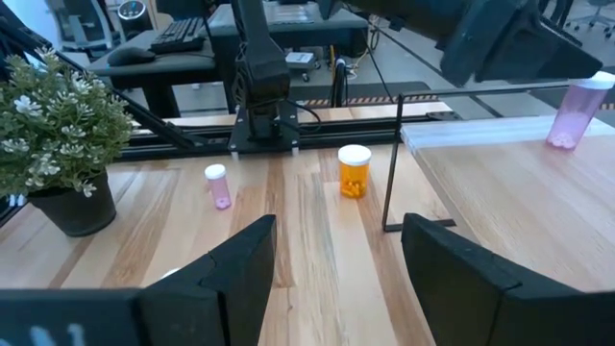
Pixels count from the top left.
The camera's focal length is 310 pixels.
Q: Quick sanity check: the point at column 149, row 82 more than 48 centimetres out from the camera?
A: yes
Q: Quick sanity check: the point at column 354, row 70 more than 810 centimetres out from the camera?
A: no
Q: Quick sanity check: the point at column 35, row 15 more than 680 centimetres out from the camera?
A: no
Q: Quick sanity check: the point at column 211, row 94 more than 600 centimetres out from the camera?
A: no
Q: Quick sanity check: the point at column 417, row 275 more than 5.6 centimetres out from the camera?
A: yes
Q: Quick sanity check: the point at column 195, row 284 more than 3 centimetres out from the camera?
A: yes
